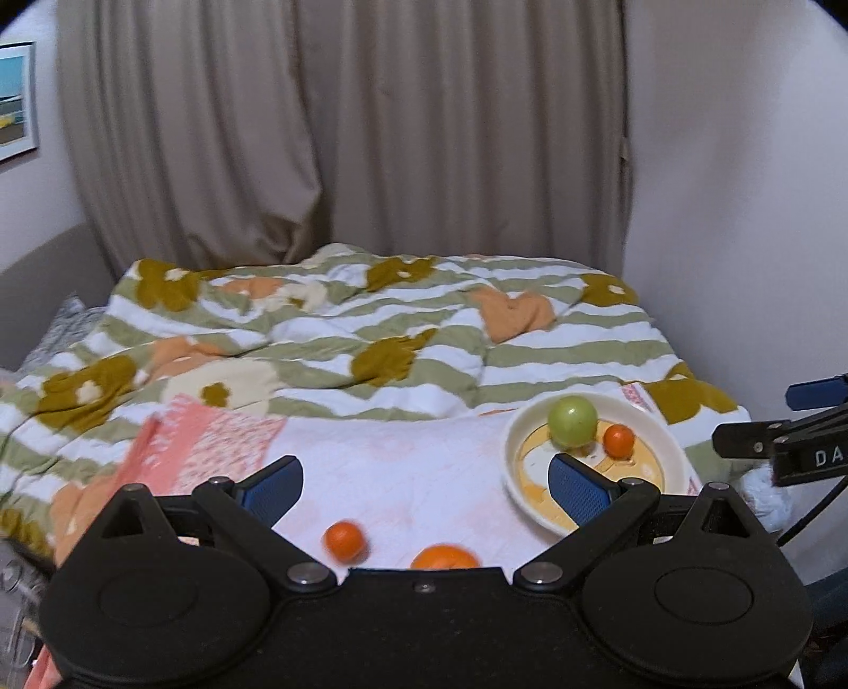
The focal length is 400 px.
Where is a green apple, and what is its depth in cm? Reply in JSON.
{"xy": [572, 420], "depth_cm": 38.5}
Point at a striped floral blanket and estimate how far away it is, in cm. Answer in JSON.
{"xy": [345, 333], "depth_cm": 94.0}
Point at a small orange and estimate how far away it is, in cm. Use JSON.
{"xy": [443, 556], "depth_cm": 27.9}
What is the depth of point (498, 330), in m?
0.93
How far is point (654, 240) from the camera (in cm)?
108.5
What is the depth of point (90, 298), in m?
1.15
